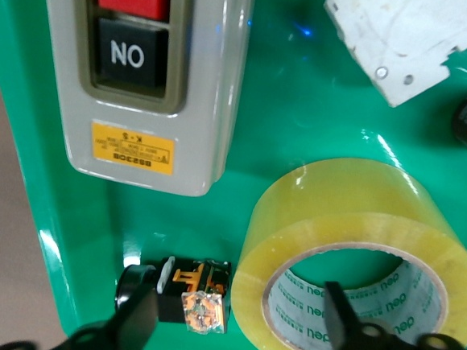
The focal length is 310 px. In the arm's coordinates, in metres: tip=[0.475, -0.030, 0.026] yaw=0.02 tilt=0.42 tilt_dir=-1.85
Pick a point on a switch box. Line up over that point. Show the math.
Switch box: pixel (149, 48)
Where the gripper would land: (240, 291)
Error right in the image ~ -0.019 m
Error up in the image ~ 0.122 m
Image right, in the arm's axes = (cos(yaw), sin(yaw)) = (cos(0.02), sin(0.02)) = (1.000, 0.020)
Image up, in the arm's axes = (-sin(yaw), cos(yaw)) = (-0.020, 1.000)
Move = error right * image right + error up * image up = -0.019 * (1.000, 0.020) + 0.122 * (-0.020, 1.000) = (-0.021, 0.122) m
Goal = tip + move = (0.475, -0.030) + (-0.021, 0.122) = (0.454, 0.092) m
Length of the move = sqrt((-0.021)**2 + 0.122**2) = 0.124 m
Lined up already (within 0.02 m)? 0.124 >= 0.02, so no
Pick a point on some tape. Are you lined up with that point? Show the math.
Tape: pixel (335, 203)
Where the gripper would land: (240, 291)
Error right in the image ~ 0.043 m
Error up in the image ~ 0.060 m
Image right, in the arm's axes = (cos(yaw), sin(yaw)) = (cos(0.02), sin(0.02)) = (1.000, 0.020)
Image up, in the arm's axes = (-sin(yaw), cos(yaw)) = (-0.020, 1.000)
Move = error right * image right + error up * image up = 0.043 * (1.000, 0.020) + 0.060 * (-0.020, 1.000) = (0.042, 0.061) m
Goal = tip + move = (0.475, -0.030) + (0.042, 0.061) = (0.517, 0.031) m
Length of the move = sqrt(0.042**2 + 0.061**2) = 0.074 m
Lined up (within 0.02 m)? 0.074 >= 0.02, so no
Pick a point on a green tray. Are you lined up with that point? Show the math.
Green tray: pixel (310, 105)
Where the gripper would land: (240, 291)
Error right in the image ~ 0.032 m
Error up in the image ~ 0.090 m
Image right, in the arm's axes = (cos(yaw), sin(yaw)) = (cos(0.02), sin(0.02)) = (1.000, 0.020)
Image up, in the arm's axes = (-sin(yaw), cos(yaw)) = (-0.020, 1.000)
Move = error right * image right + error up * image up = 0.032 * (1.000, 0.020) + 0.090 * (-0.020, 1.000) = (0.030, 0.091) m
Goal = tip + move = (0.475, -0.030) + (0.030, 0.091) = (0.505, 0.061) m
Length of the move = sqrt(0.030**2 + 0.091**2) = 0.096 m
Lined up (within 0.02 m)? 0.096 >= 0.02, so no
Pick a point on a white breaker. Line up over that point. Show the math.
White breaker: pixel (399, 24)
Where the gripper would land: (240, 291)
Error right in the image ~ 0.058 m
Error up in the image ~ 0.127 m
Image right, in the arm's axes = (cos(yaw), sin(yaw)) = (cos(0.02), sin(0.02)) = (1.000, 0.020)
Image up, in the arm's axes = (-sin(yaw), cos(yaw)) = (-0.020, 1.000)
Move = error right * image right + error up * image up = 0.058 * (1.000, 0.020) + 0.127 * (-0.020, 1.000) = (0.055, 0.128) m
Goal = tip + move = (0.475, -0.030) + (0.055, 0.128) = (0.530, 0.098) m
Length of the move = sqrt(0.055**2 + 0.128**2) = 0.139 m
Lined up already (within 0.02 m)? 0.139 >= 0.02, so no
